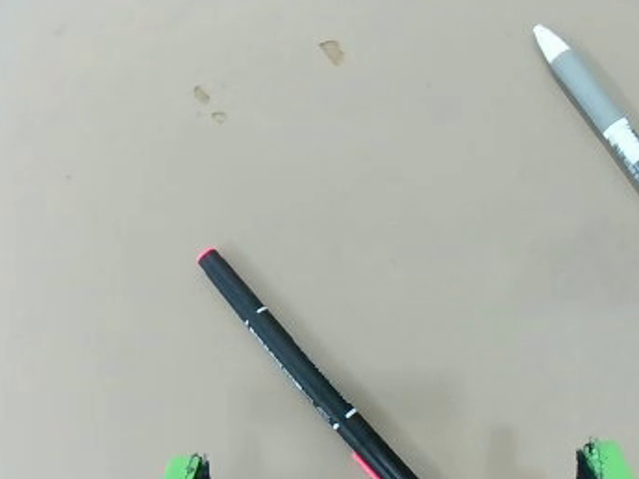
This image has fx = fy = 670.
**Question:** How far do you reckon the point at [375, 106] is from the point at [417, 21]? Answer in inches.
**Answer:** Approximately 1.6 inches.

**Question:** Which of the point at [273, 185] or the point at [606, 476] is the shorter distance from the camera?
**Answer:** It looks like the point at [606, 476] is nearer.

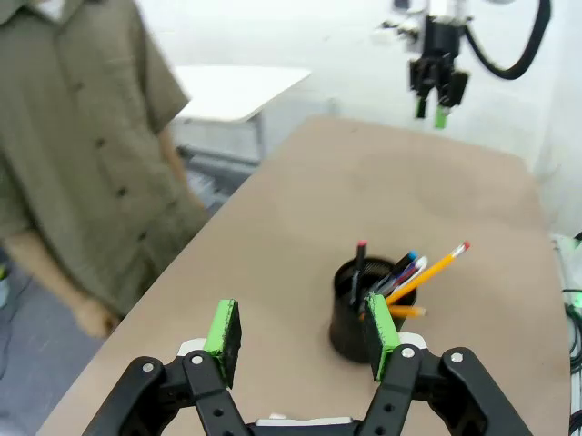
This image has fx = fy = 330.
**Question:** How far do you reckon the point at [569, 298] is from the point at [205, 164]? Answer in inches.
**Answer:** Approximately 94.1 inches.

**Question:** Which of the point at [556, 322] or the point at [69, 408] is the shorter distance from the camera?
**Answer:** It looks like the point at [69, 408] is nearer.

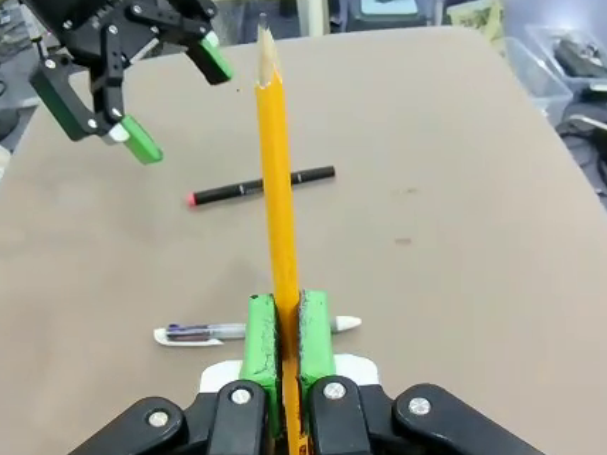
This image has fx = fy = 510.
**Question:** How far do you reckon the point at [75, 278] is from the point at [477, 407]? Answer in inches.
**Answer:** Approximately 12.6 inches.

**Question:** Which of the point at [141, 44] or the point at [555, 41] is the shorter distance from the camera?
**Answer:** It looks like the point at [141, 44] is nearer.

